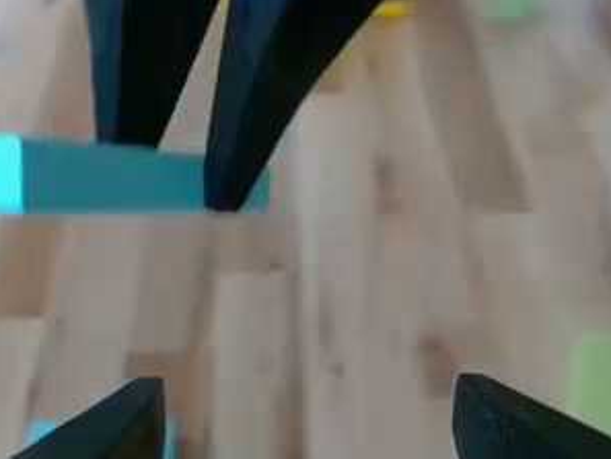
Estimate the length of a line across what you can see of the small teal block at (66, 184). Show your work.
Real span ~ 1.4 cm
Endpoints: (65, 214), (69, 142)
Span in pixels = sqrt((69 - 65)**2 + (214 - 142)**2) = 72 px
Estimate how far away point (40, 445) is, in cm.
7.9
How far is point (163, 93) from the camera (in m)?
0.176
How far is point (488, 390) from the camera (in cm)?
10.0
